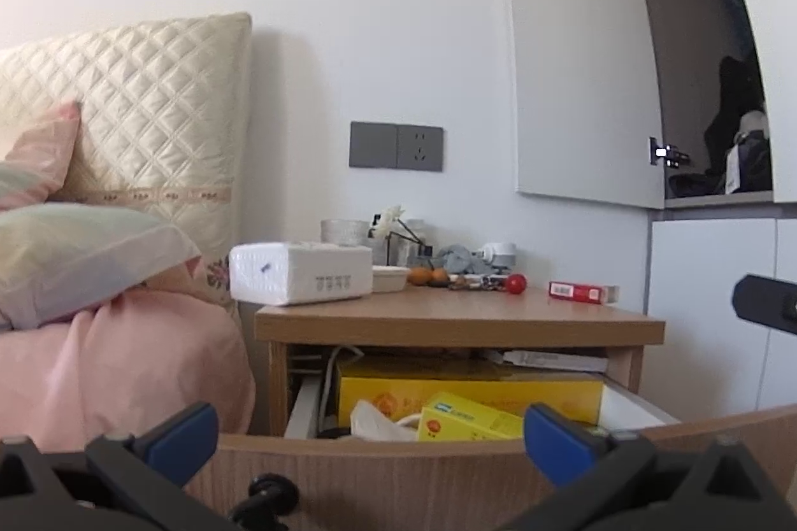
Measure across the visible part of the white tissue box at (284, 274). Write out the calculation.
Actual size ≈ 16.0 cm
Edges: (229, 274), (373, 274)
Apparent size = 373 − 229 = 144 px
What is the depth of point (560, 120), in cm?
83.1
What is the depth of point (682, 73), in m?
0.83
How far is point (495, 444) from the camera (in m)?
0.21
